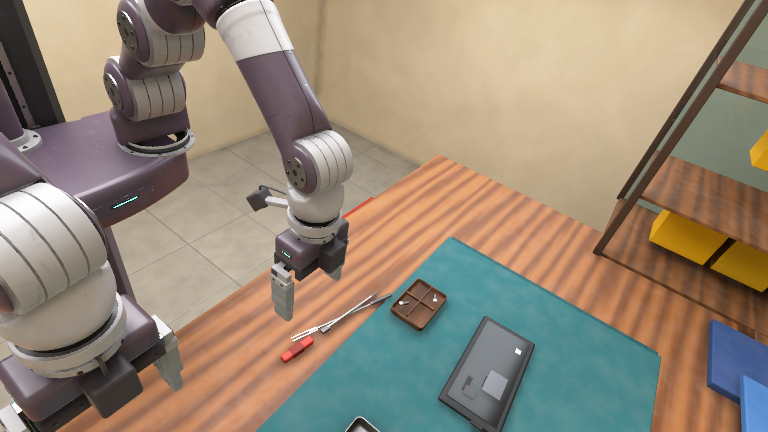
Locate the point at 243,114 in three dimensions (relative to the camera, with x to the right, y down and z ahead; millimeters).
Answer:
(-957, -691, 2733)

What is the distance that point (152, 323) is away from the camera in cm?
33.5

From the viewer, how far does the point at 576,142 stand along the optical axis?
2.248 metres

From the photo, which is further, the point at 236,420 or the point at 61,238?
the point at 236,420

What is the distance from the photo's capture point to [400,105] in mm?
2825

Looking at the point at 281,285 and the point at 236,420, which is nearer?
the point at 281,285

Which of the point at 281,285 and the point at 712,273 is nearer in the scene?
the point at 281,285

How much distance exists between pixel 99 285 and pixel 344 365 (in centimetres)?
61.0

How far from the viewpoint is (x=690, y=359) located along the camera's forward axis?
3.243 ft

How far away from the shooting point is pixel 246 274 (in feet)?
6.277

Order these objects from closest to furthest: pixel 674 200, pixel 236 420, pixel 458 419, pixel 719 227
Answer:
pixel 236 420 → pixel 458 419 → pixel 719 227 → pixel 674 200

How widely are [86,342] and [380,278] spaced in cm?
77.5

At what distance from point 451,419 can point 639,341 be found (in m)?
0.569

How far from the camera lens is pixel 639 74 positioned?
1.943 meters

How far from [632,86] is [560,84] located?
13.31 inches

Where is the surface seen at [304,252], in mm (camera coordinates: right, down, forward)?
(-98, 45, 494)

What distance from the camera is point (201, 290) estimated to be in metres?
1.802

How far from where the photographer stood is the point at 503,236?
1250mm

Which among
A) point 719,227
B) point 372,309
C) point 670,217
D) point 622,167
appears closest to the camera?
point 372,309

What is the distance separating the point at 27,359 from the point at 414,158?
277.8cm

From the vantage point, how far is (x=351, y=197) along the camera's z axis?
252.2 centimetres

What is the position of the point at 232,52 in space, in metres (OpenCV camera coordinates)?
(-0.164, -0.177, 0.436)

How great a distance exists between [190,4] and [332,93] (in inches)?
109.49
